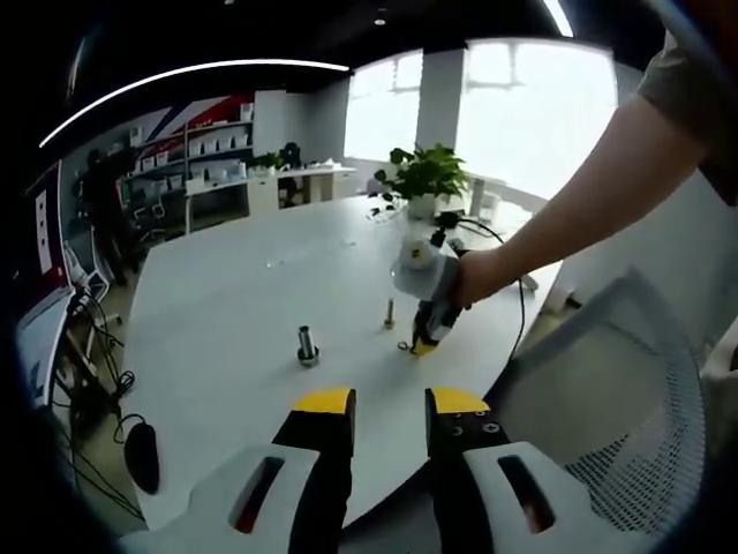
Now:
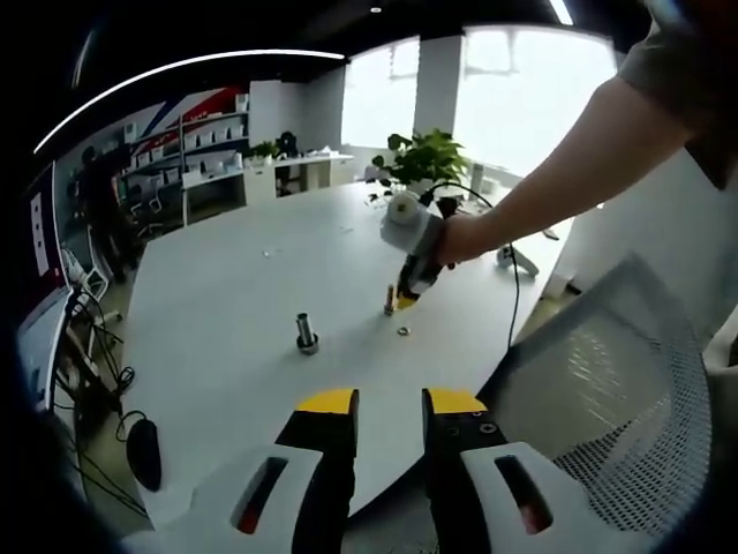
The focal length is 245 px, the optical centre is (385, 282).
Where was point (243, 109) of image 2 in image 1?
[248, 118]
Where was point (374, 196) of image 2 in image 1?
[376, 210]
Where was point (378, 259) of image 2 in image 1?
[380, 273]
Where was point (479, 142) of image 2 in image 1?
[480, 155]
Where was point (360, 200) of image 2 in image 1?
[362, 214]
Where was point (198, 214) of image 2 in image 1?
[201, 221]
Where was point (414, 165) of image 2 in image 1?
[416, 180]
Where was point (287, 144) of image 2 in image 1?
[291, 155]
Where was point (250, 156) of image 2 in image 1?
[254, 166]
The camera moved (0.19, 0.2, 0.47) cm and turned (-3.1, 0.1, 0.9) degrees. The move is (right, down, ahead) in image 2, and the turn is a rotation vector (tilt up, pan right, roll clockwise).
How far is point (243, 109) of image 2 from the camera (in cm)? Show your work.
In image 1: (248, 118)
Lens distortion: too large to triangulate
Depth by eye: about 372.2 cm
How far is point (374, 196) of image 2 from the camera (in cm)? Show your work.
In image 1: (376, 210)
Lens distortion: small
With the camera's turn undone = (376, 210) rotated by (3.1, -0.1, -0.9) degrees = (374, 196)
Shift in x = 374 - 374 = 0 px, too small to triangulate
Depth by eye: about 90.7 cm
